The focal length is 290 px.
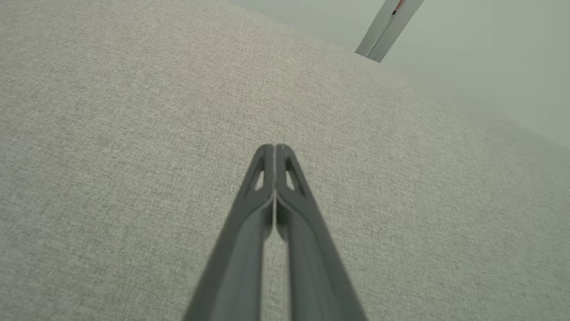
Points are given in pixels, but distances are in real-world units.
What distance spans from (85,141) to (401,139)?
0.904 feet

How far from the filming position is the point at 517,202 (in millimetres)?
303

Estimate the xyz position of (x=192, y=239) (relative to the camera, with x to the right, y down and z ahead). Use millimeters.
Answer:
(-52, 45, 163)

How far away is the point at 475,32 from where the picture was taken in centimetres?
69.0

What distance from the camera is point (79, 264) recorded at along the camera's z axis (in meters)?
0.137

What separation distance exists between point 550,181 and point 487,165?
11.8 centimetres

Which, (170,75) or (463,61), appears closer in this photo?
(170,75)

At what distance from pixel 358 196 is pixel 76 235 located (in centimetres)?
18.5

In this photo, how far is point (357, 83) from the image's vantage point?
1.147ft

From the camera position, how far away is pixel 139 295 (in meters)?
0.140

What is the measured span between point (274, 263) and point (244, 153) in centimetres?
7.9

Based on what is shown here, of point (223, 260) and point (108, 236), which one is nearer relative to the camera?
point (223, 260)

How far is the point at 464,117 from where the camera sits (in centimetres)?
40.5

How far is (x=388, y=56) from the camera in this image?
0.757 m

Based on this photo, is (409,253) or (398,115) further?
(398,115)

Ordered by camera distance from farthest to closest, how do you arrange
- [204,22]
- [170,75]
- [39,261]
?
[204,22], [170,75], [39,261]

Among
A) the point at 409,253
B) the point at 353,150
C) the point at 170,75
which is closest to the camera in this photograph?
the point at 409,253

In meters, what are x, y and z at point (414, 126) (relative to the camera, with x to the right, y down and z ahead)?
(0.144, -0.038, 0.325)

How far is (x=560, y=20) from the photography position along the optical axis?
64.8cm

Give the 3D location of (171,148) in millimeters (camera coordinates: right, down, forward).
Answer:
(-77, -8, 191)

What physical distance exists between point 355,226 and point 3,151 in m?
0.226

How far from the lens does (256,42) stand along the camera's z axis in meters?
0.326

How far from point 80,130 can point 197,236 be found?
10.4cm
